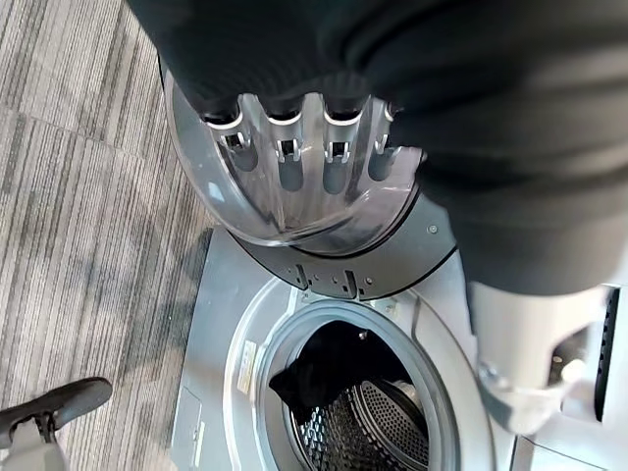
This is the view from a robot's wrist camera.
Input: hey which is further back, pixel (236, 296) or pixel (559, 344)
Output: pixel (236, 296)
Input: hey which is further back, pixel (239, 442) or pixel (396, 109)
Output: pixel (239, 442)
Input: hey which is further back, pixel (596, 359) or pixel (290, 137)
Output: pixel (596, 359)
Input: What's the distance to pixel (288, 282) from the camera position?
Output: 46.9 centimeters
